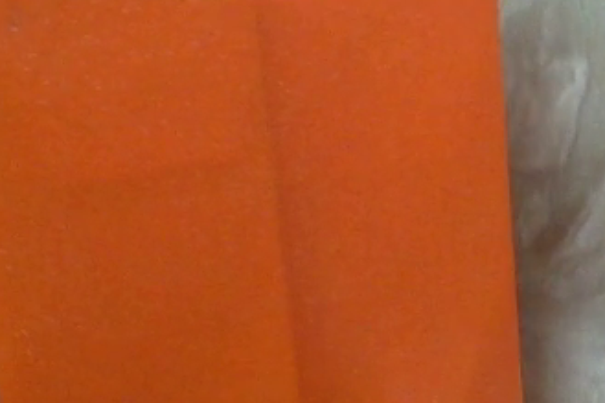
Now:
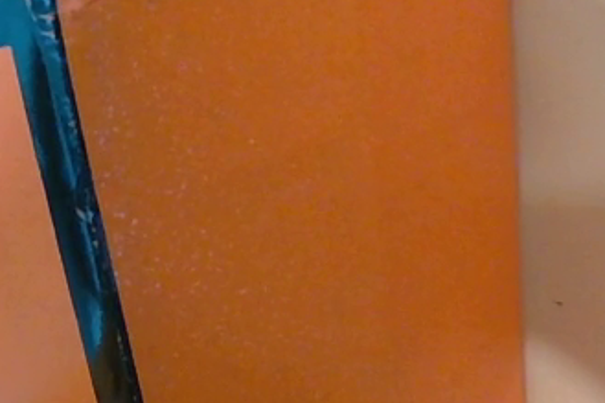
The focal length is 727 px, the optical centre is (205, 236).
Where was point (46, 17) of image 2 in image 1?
moved
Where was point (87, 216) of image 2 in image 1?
moved
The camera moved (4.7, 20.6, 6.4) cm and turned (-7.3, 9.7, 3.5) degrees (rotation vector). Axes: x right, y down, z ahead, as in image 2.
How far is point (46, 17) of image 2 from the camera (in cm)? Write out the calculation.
In image 1: it moved, so can't triangulate
Depth by eye ≈ 4.9 cm
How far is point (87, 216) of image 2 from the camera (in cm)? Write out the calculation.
In image 1: it moved, so can't triangulate
Depth by eye ≈ 5.3 cm
